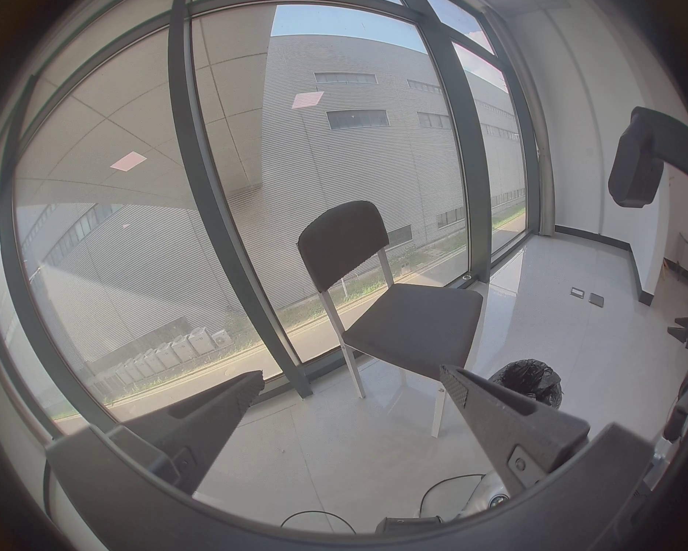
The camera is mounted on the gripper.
Measured from the camera, point [476, 283] is 1319 millimeters away.
Measured from the camera, point [314, 448] is 602 millimeters away.
Out of point [248, 285] and point [413, 173], closest to the camera is point [248, 285].
The direct distance between point [349, 214] and point [413, 173] works out to 641 millimeters.
